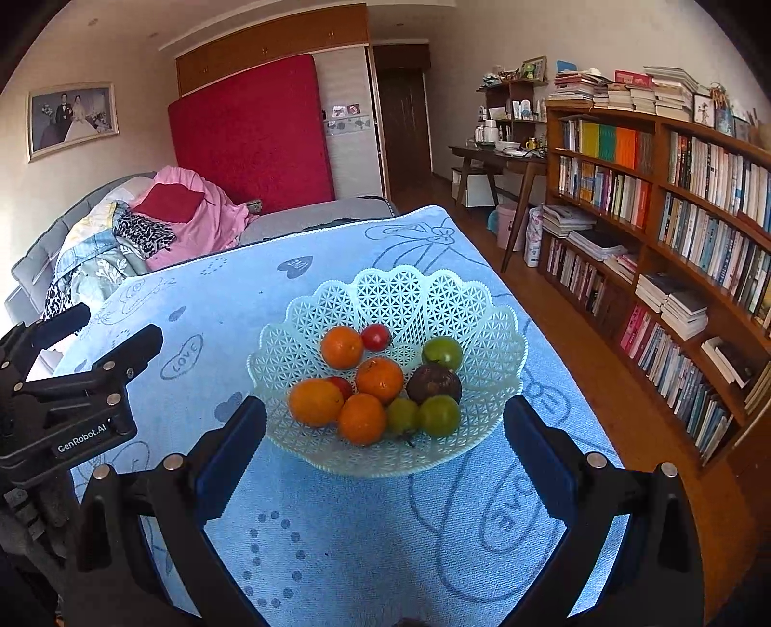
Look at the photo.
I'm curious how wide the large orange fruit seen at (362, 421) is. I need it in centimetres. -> It's about 3.3 centimeters across.
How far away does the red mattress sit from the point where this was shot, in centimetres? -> It's about 246.7 centimeters away.
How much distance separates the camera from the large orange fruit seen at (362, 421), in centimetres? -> 18.8 centimeters, roughly.
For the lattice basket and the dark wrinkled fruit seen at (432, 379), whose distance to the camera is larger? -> Looks like the lattice basket.
